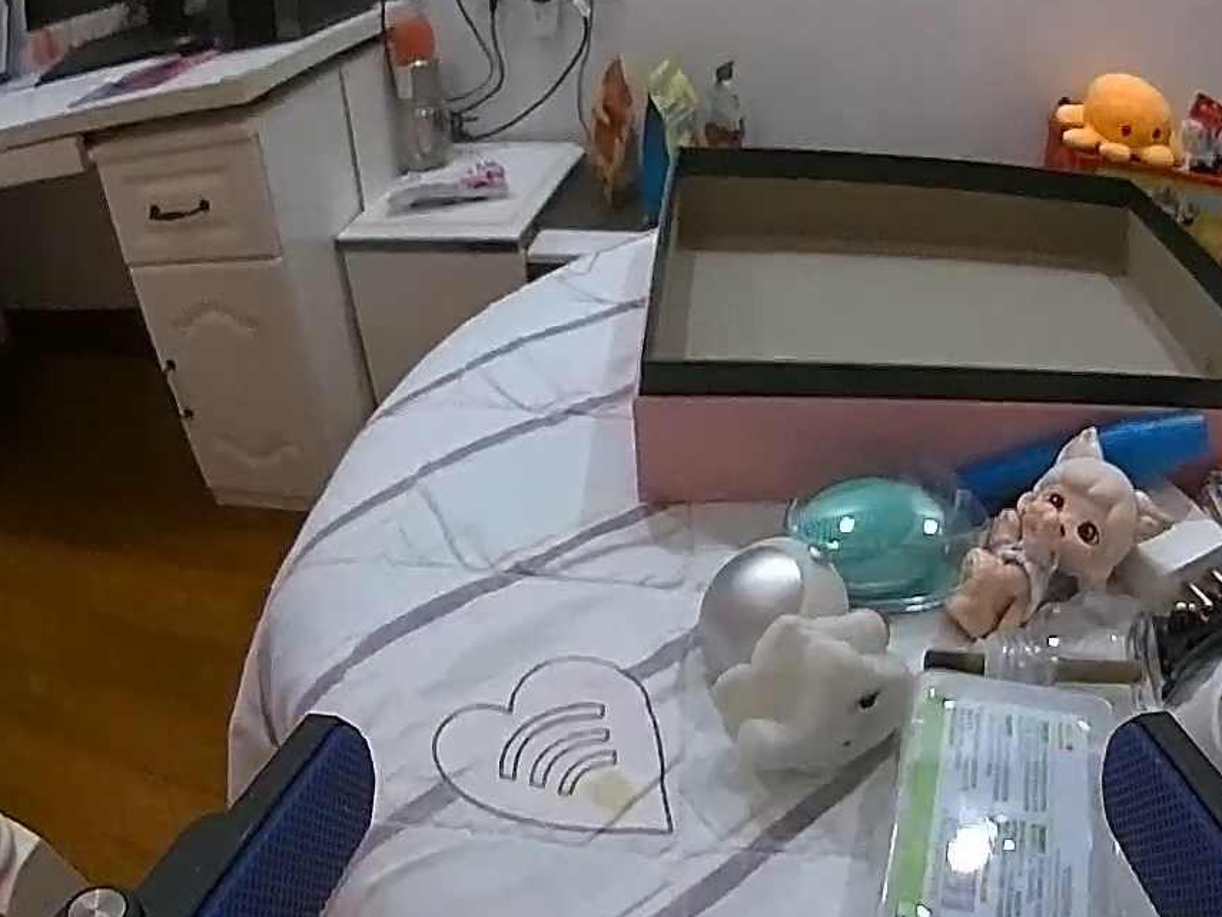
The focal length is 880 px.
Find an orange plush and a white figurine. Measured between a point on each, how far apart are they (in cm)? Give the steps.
Orange plush: at (1121, 116), depth ~ 114.9 cm
White figurine: at (819, 690), depth ~ 21.8 cm
Difference in the image plane ~ 80.5 cm
Depth difference = 114.9 - 21.8 = 93.1 cm
Straight-line distance = sqrt(difference in the image plane**2 + depth difference**2) = sqrt(80.5**2 + 93.1**2) = 123.1 cm
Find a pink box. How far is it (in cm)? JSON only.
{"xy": [842, 309], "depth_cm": 43.6}
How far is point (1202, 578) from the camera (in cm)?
28.1
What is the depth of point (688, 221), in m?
0.489
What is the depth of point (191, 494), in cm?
137.9
